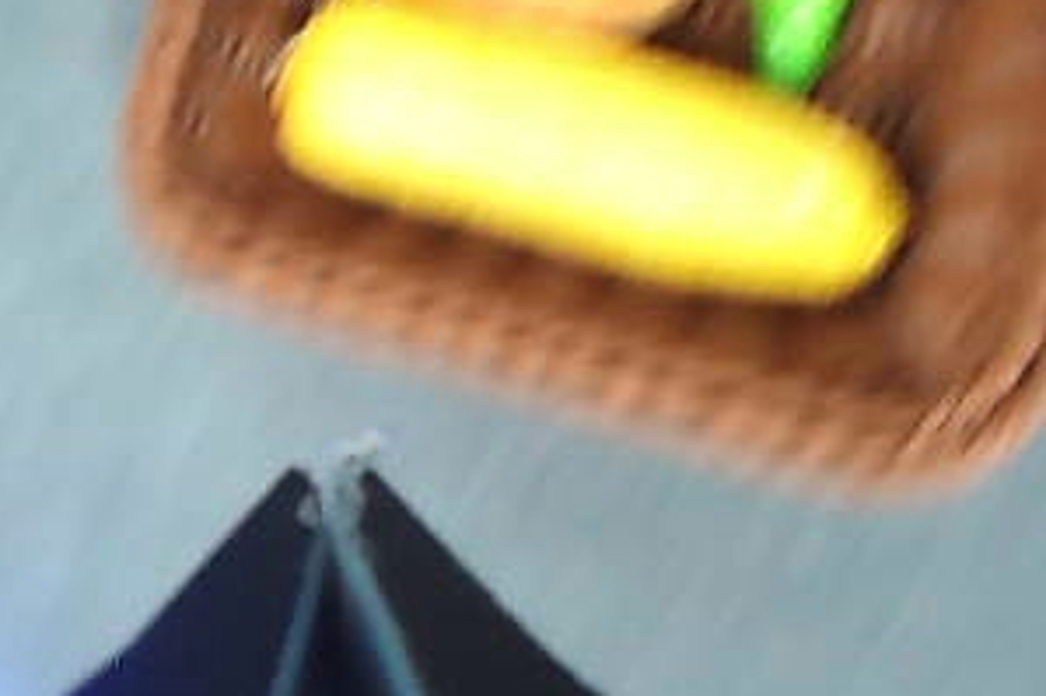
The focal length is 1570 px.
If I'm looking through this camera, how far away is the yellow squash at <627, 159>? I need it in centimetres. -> approximately 32.5 centimetres
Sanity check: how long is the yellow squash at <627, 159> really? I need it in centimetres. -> approximately 13.3 centimetres
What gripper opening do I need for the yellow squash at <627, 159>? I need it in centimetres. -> approximately 4.8 centimetres
